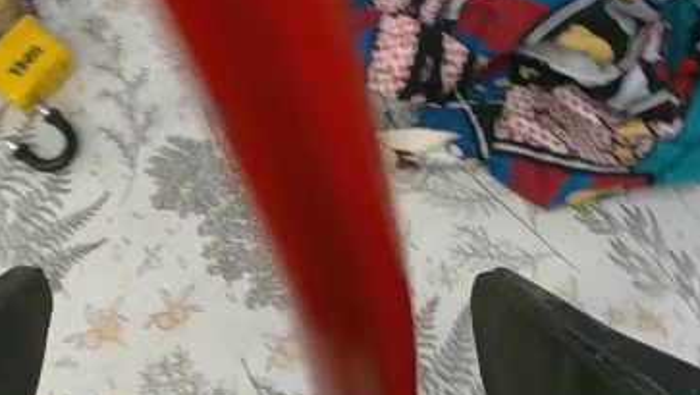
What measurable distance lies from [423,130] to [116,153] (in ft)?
0.564

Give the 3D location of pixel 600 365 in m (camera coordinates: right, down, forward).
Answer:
(0.029, 0.019, 0.101)

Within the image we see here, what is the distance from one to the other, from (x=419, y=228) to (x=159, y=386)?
158 mm

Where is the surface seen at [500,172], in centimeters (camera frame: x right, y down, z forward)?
(7.7, -1.3, 44.8)

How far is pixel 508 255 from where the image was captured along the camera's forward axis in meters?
0.445

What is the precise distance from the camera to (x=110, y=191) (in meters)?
0.453

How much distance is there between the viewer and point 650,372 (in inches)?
3.89

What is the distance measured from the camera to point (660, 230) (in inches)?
17.91

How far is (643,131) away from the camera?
428 millimetres

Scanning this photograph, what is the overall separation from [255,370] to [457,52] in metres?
0.187

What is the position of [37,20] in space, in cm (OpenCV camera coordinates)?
(-18.1, -10.2, 46.4)

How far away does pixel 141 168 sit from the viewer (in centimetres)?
45.8

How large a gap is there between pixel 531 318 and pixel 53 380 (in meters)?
0.343

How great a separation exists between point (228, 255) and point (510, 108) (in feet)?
0.546

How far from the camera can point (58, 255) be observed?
43.5cm

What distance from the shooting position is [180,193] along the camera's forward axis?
17.85 inches

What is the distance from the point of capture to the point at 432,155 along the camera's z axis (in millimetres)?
439
